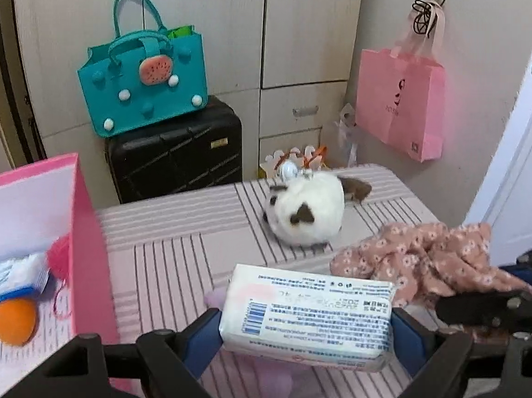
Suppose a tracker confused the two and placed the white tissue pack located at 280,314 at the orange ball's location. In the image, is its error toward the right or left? left
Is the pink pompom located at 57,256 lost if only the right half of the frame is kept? yes
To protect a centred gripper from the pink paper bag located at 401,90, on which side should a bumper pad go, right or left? right
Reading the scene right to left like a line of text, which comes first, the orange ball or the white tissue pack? the white tissue pack
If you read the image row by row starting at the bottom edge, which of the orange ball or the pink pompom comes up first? the orange ball
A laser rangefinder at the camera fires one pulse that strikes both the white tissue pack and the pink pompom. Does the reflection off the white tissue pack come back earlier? yes
